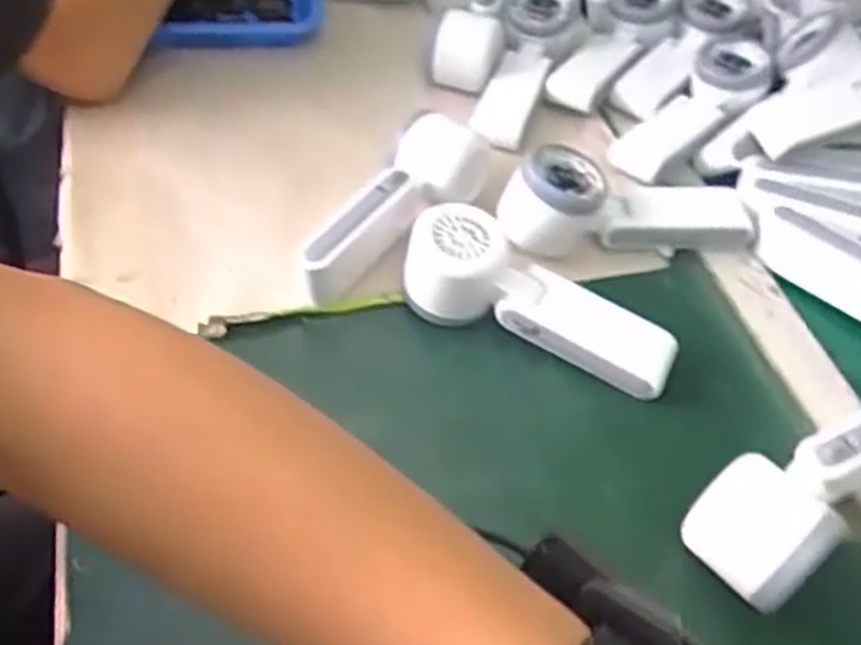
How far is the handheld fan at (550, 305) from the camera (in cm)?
51.0
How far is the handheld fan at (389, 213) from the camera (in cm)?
55.2
